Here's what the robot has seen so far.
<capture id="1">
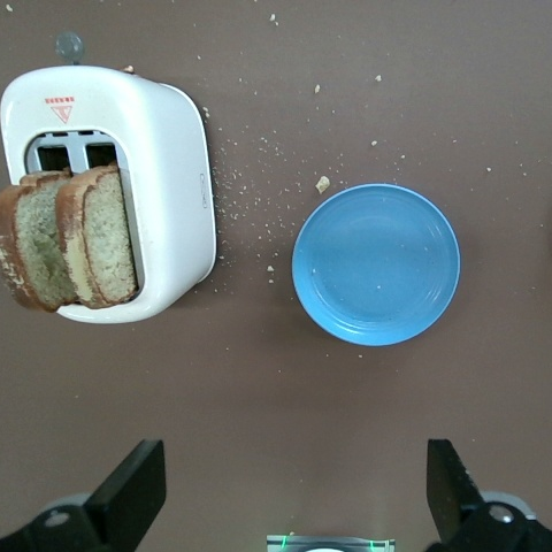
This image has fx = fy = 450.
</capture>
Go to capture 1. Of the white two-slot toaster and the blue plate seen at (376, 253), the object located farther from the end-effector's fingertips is the blue plate.
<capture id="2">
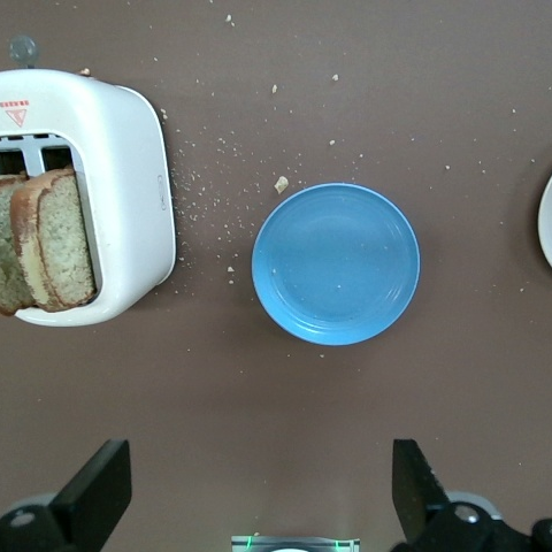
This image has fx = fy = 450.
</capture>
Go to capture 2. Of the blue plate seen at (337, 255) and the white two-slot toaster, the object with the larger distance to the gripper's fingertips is the blue plate.
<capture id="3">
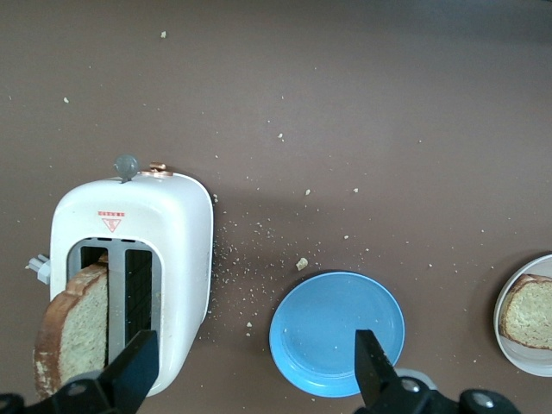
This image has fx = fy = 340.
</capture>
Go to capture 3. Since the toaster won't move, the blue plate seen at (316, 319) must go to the left in the image to meet it.
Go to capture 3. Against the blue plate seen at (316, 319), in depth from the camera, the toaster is closer.
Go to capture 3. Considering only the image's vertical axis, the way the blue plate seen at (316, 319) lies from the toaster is down.
